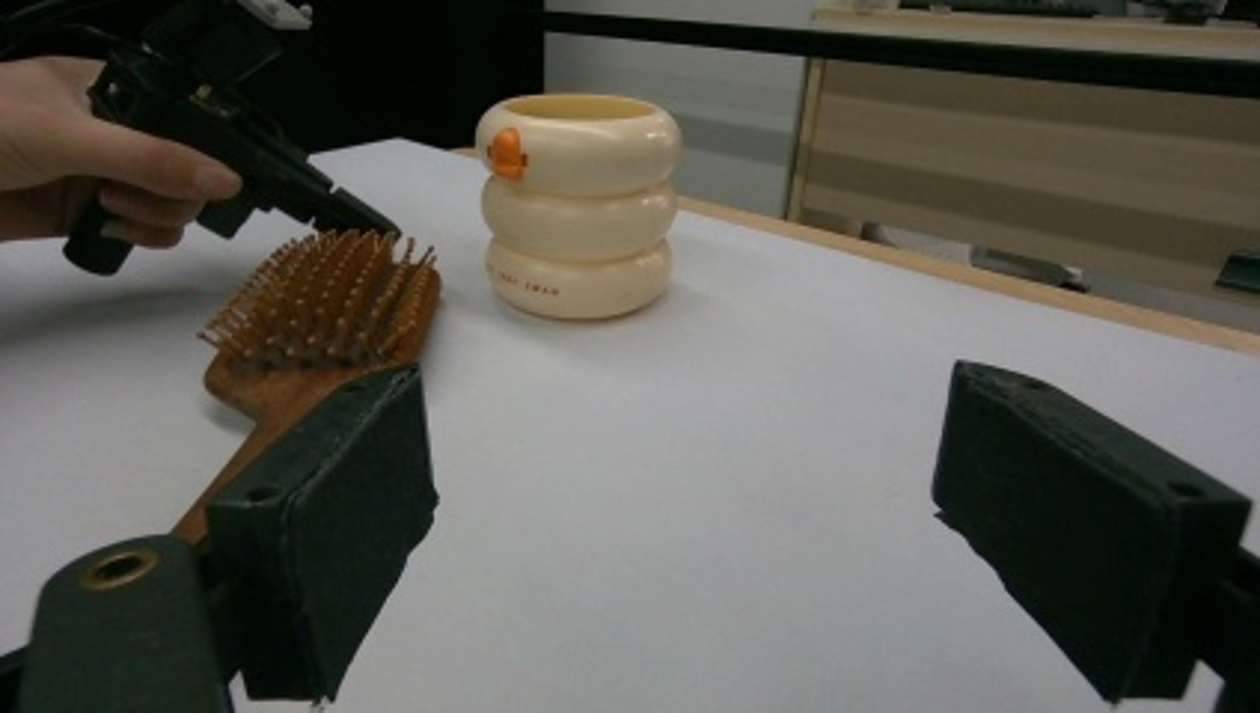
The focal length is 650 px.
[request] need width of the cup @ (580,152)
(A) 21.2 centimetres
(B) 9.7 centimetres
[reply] B
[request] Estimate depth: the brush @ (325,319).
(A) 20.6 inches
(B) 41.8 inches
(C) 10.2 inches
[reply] C
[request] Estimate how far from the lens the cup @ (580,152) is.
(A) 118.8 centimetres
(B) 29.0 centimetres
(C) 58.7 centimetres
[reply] B
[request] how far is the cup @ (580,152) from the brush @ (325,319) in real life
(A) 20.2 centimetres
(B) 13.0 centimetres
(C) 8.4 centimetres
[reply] B
